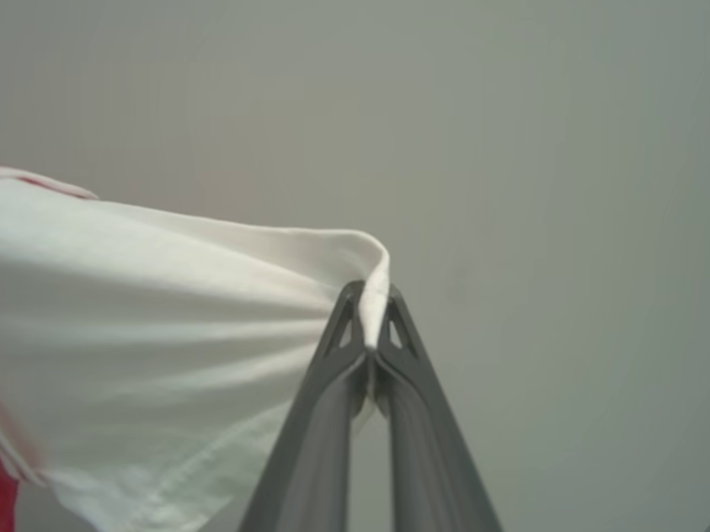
The distance between the lens and point (x=473, y=258) is 30.2 cm.
In camera coordinates, point (x=561, y=305) has a depth of 32.1 cm.
The range from the camera to point (x=608, y=122) is 30.2 cm.
A straight line from point (x=561, y=305) to point (x=608, y=122) would be 14.3 cm long.
The actual distance between point (x=473, y=162) and point (x=381, y=177) is close to 7.0 cm.
From the viewpoint of this photo, point (x=381, y=177) is 28.0 cm away.
In camera coordinates, point (x=567, y=253) has a depth of 31.6 cm.
